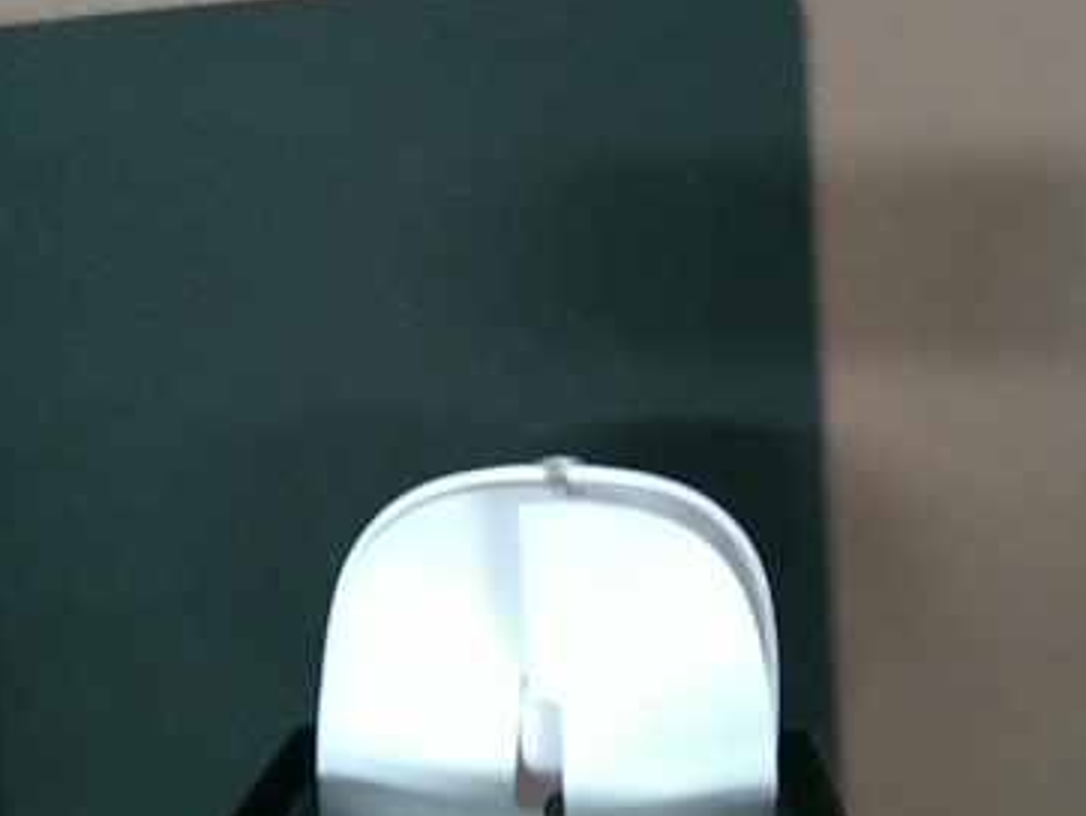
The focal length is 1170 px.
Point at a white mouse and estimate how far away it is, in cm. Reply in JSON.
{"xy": [544, 721], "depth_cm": 13.0}
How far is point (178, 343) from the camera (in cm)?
18.4
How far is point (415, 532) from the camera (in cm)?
13.2
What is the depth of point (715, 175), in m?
0.177
